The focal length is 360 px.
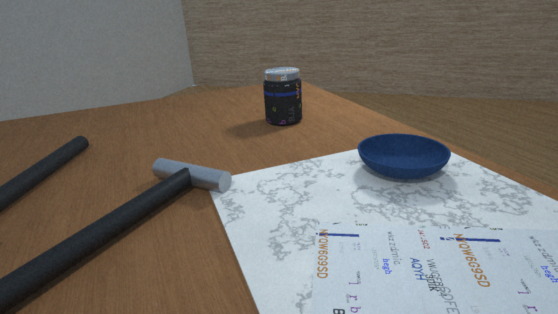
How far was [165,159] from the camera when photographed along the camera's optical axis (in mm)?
476

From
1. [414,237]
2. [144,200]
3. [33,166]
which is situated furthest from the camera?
[33,166]

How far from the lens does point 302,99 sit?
0.823m

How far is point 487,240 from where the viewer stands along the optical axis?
13.05 inches

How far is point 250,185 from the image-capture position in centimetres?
45.2

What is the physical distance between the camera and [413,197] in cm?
40.6

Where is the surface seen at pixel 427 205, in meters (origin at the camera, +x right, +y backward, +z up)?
(0.163, -0.390, -0.053)

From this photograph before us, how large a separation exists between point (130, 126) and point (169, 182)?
13.67 inches

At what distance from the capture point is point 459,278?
11.43 inches

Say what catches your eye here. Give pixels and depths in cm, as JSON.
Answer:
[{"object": "jar", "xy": [283, 96], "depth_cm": 63.0}, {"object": "bowl", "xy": [403, 155], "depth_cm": 49.6}, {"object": "hammer", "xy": [108, 228], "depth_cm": 34.8}]

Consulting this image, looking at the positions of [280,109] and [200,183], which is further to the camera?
[280,109]

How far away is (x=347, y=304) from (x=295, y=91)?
43.1cm

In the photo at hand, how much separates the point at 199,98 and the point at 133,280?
2.069 feet

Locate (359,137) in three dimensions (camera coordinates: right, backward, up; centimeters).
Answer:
(13.3, -59.0, 3.3)

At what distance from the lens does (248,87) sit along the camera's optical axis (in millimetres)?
962

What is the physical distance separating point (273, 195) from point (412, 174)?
165mm

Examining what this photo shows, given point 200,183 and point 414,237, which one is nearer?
point 414,237

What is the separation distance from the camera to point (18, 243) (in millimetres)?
371
